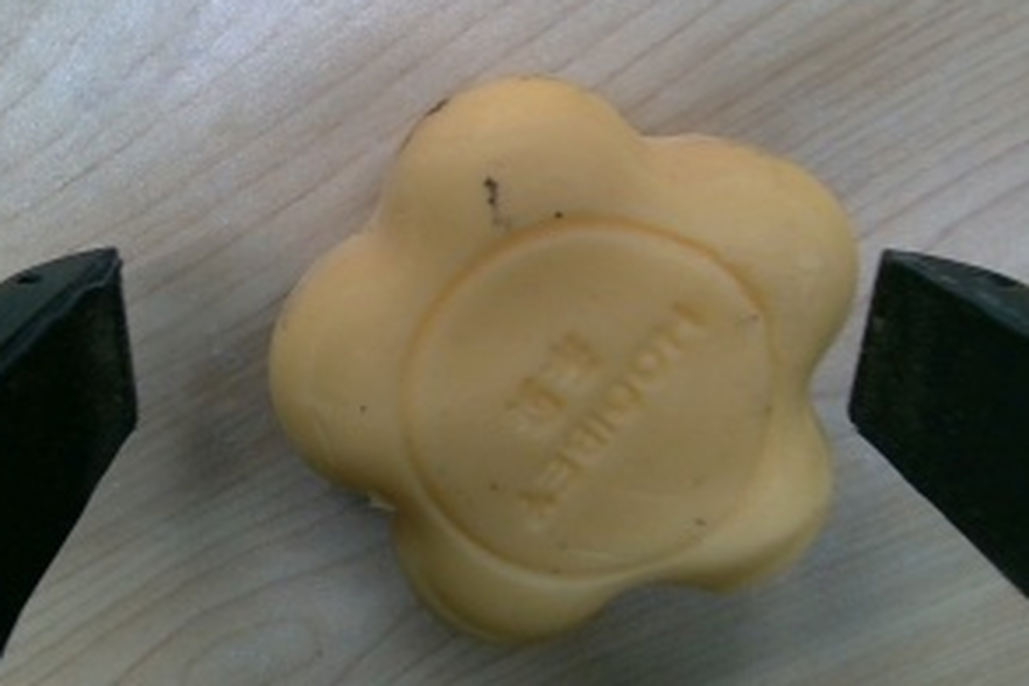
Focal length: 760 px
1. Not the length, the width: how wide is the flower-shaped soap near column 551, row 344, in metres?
Close to 0.060 metres.
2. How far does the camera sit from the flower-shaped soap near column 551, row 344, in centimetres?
It's 7.5 centimetres away.
